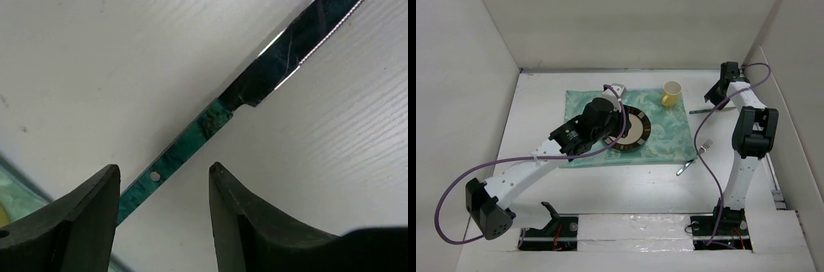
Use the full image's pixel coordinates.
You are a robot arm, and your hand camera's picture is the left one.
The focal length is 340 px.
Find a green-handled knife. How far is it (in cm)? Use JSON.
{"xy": [303, 39], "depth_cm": 15.6}
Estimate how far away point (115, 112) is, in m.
0.19
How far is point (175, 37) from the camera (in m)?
0.17
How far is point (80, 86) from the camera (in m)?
0.19
